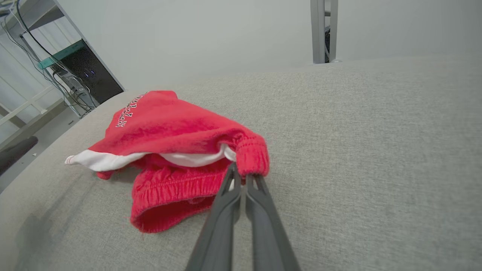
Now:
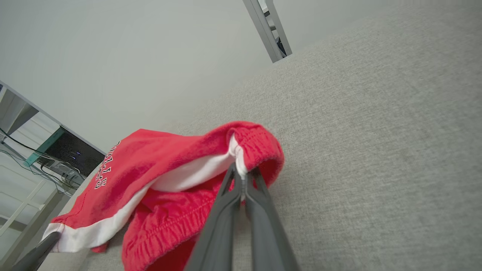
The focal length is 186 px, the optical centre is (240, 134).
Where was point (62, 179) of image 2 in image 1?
[70, 91]
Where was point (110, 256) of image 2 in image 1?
[121, 190]
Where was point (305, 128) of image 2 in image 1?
[319, 150]
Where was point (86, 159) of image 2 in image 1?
[99, 81]
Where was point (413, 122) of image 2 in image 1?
[408, 186]
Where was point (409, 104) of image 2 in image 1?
[413, 170]
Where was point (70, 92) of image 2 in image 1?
[102, 11]
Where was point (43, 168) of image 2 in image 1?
[54, 75]
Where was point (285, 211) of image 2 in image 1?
[279, 214]
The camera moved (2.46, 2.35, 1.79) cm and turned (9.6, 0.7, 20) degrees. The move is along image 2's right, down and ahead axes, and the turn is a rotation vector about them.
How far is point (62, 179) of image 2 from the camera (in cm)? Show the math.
In image 1: (70, 91)
Lens distortion: too large to triangulate
Estimated depth ≈ 116.3 cm
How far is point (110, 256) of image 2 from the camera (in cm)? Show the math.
In image 1: (121, 190)
Lens distortion: too large to triangulate
Estimated depth ≈ 18.5 cm
